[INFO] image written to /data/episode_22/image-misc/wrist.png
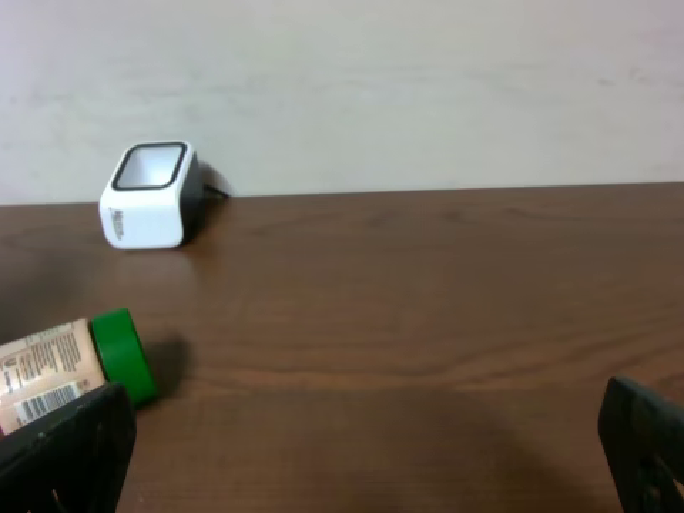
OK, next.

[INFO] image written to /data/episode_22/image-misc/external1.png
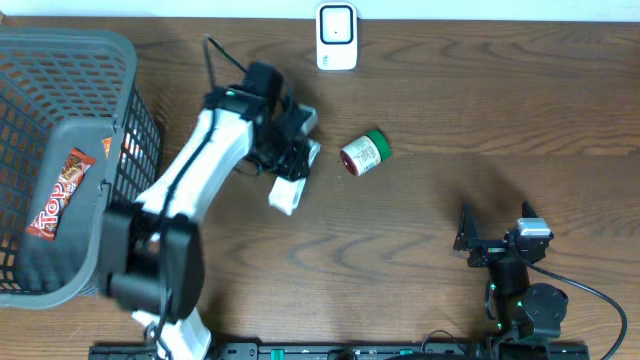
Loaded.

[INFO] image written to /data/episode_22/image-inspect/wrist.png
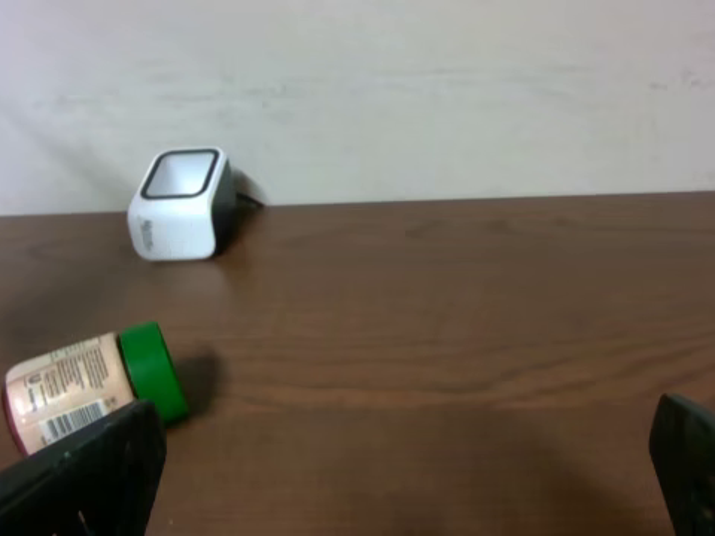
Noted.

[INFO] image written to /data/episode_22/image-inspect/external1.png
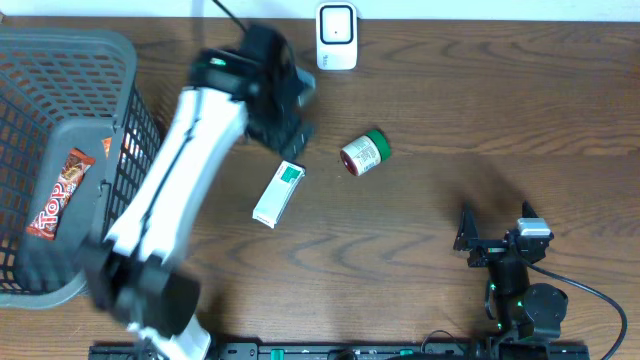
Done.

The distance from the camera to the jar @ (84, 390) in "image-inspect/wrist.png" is 27.6 centimetres.
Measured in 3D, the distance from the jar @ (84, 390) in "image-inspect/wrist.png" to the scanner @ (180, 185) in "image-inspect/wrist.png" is 28.3 centimetres.
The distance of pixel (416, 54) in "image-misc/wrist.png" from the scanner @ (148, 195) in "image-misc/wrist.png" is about 33.3 centimetres.
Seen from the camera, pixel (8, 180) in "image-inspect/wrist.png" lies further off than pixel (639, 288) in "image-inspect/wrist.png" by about 25.0 centimetres.
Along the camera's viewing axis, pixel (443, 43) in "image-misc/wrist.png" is 51.7 centimetres out.
